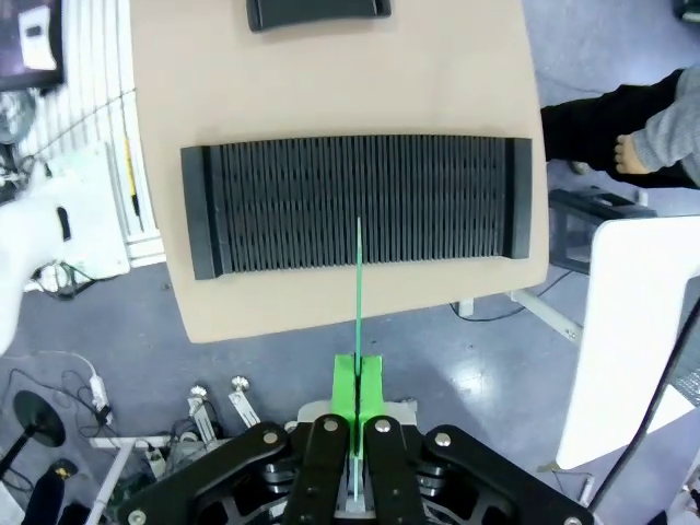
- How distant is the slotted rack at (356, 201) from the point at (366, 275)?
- roughly 11.3 cm
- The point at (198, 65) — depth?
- Depth: 46.4 cm.
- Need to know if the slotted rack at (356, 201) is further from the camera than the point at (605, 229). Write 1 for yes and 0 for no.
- 0
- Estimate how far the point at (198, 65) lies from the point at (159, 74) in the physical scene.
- It's about 6.1 cm.
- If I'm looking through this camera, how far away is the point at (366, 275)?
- Roughly 57.5 cm.
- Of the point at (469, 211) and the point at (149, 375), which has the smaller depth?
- The point at (469, 211), it seems.
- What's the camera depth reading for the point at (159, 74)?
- I'd estimate 45.9 cm.
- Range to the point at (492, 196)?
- That's 54.2 cm.
